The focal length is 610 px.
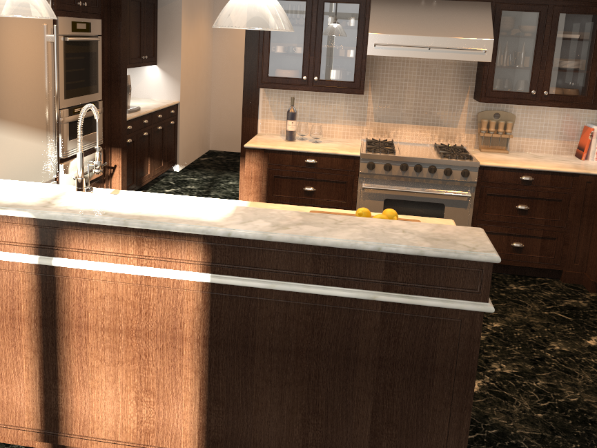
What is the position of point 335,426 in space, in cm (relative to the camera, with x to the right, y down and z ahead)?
(14, 77, 243)

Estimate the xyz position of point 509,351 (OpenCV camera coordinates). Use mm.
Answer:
(1269, 755, 3810)

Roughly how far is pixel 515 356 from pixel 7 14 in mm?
3244

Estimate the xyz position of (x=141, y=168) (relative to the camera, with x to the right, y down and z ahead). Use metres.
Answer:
(-1.70, -0.59, 6.50)

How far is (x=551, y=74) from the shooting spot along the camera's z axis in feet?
15.7

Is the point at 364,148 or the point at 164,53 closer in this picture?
the point at 364,148

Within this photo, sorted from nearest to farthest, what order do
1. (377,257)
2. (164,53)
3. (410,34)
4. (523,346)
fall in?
(377,257) < (523,346) < (410,34) < (164,53)

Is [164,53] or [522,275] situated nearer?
[522,275]

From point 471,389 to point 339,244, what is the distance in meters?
0.72

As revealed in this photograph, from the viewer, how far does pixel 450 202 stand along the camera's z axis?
4.84 m

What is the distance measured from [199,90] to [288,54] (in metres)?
3.63

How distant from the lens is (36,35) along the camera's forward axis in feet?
13.6

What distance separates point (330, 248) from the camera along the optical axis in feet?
7.26

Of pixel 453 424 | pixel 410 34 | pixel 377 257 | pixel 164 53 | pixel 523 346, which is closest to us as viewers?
pixel 377 257

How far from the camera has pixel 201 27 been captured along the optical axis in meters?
8.05

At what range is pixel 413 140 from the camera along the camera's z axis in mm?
5336

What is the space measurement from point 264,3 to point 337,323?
3.97 feet

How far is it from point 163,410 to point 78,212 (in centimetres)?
86

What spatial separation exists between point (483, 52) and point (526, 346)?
6.94 feet

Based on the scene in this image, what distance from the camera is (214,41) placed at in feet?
28.7

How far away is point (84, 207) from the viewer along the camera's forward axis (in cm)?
237

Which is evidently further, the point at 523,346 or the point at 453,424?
the point at 523,346

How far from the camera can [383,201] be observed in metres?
4.90
